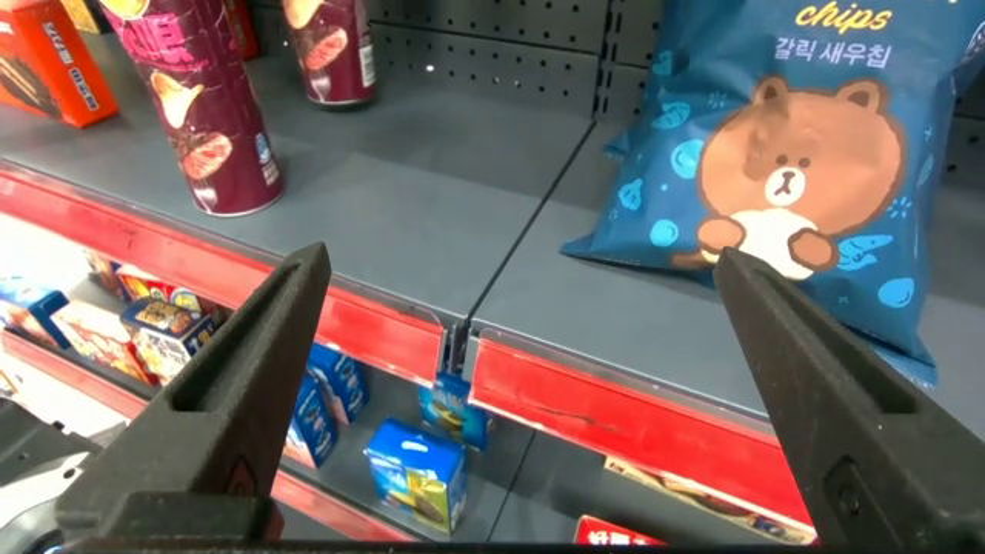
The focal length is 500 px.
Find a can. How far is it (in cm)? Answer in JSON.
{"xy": [176, 31], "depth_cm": 28.0}
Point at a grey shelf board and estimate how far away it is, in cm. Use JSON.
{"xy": [634, 320], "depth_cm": 29.3}
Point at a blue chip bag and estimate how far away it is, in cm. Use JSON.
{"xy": [781, 146], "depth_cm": 24.2}
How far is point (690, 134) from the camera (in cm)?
26.4
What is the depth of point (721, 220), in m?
0.261
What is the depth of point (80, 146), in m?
0.430
